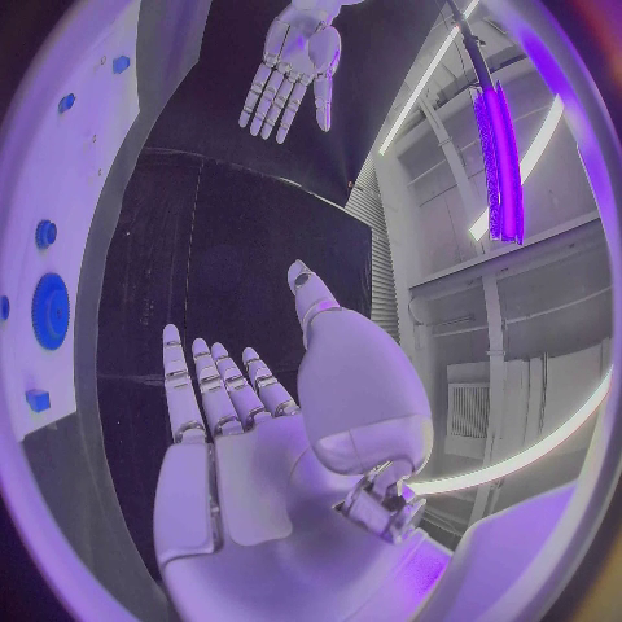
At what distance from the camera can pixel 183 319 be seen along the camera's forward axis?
0.61 metres

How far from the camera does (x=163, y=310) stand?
1.850ft

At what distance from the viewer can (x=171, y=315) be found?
58.4 centimetres

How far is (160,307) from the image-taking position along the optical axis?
555 millimetres
